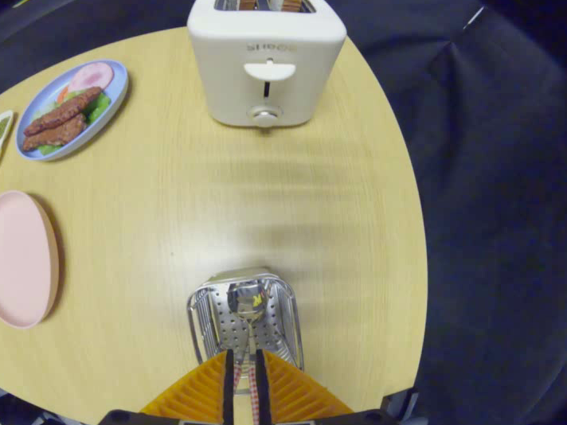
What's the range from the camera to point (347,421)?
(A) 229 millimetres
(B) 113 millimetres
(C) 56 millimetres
(C) 56 millimetres
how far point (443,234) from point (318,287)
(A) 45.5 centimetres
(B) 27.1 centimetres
(A) 45.5 centimetres
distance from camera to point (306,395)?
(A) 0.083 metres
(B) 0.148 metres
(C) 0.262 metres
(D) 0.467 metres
(A) 0.083 metres
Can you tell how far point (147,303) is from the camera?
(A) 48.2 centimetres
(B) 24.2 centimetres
(B) 24.2 centimetres
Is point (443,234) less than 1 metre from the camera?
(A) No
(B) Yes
(B) Yes
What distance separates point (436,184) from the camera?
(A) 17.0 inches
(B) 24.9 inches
(B) 24.9 inches
